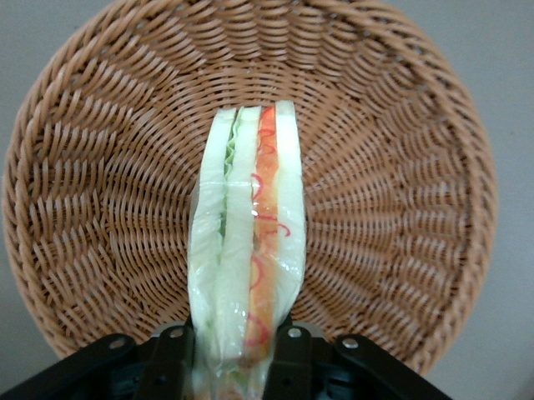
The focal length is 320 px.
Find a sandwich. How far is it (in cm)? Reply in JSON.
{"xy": [243, 249], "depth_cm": 13.8}
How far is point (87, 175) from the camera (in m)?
0.218
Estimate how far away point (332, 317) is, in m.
0.248
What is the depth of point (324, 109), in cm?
21.9
